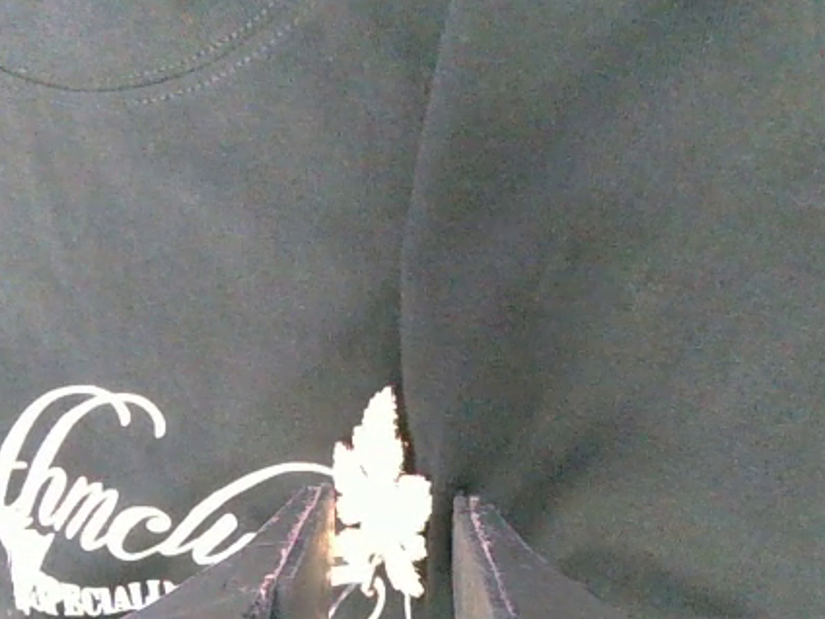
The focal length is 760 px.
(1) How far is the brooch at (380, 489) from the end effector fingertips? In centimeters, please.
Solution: 1.7 cm.
